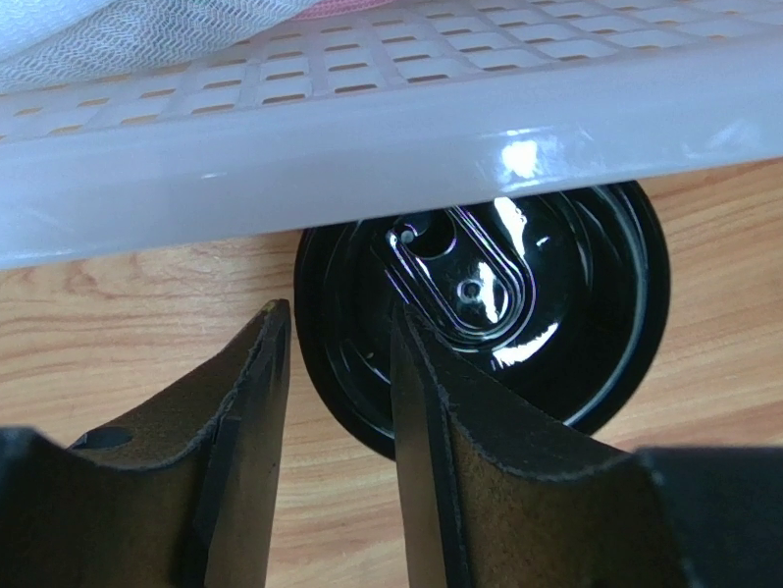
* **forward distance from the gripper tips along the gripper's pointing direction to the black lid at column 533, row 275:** 16 millimetres
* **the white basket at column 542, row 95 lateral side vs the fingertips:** Right
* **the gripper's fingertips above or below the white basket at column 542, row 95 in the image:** Below
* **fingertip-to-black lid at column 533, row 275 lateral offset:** Right 49 millimetres
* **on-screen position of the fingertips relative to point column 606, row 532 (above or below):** Above
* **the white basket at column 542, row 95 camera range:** 78 millimetres
